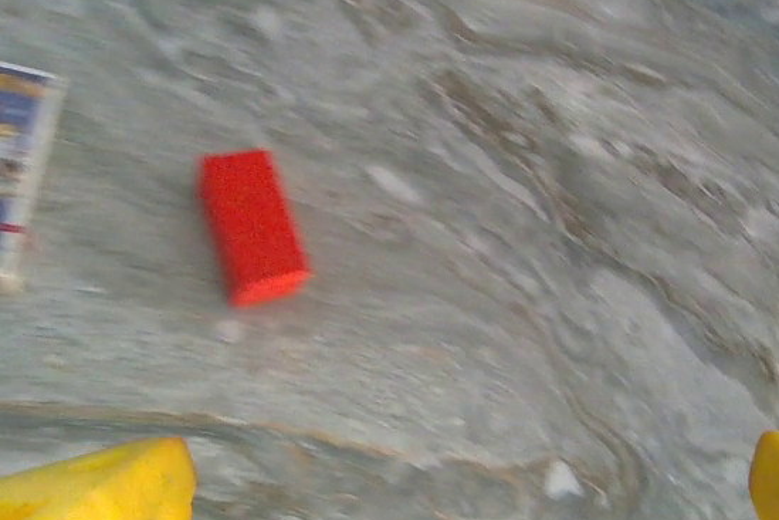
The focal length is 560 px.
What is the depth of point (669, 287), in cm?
37.5
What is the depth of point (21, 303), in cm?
20.8
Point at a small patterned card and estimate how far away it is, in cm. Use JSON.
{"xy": [21, 164], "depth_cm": 20.8}
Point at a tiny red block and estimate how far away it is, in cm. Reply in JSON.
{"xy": [254, 223], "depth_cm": 23.0}
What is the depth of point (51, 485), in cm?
7.4
